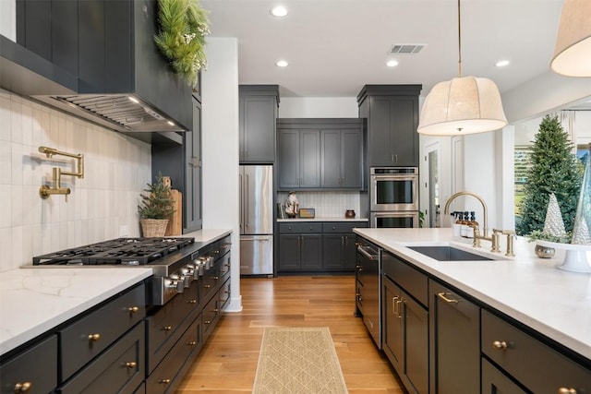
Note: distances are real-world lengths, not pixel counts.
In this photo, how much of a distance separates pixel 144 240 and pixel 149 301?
97 centimetres

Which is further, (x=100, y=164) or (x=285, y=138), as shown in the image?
(x=285, y=138)

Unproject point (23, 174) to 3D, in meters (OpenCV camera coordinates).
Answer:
(-1.33, -0.11, 1.58)

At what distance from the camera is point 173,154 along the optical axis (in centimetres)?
303

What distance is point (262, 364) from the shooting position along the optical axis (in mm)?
2338

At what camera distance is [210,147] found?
3.48 m

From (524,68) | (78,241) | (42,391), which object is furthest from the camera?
(524,68)

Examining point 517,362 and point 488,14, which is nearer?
point 517,362

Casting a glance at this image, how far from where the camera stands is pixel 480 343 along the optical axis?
1.10 m

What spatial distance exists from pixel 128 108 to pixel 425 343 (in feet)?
6.80

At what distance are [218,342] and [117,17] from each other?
239 centimetres

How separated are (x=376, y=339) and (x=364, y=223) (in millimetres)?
2768

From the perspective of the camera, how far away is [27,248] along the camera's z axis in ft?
5.27

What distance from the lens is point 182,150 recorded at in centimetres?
299

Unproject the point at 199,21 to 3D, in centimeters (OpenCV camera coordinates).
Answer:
(-65, -118, 218)

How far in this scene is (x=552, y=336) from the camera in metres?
0.76

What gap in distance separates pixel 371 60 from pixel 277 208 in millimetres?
2583

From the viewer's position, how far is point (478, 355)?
3.65 ft

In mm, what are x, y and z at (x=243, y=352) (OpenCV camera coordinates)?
(-410, 1220, 2535)

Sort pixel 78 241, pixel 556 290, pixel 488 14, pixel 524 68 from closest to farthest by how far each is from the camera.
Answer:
pixel 556 290
pixel 78 241
pixel 488 14
pixel 524 68

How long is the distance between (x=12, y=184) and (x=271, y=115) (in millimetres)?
3790

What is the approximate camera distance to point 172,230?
2.89m

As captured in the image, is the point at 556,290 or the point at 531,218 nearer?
the point at 556,290
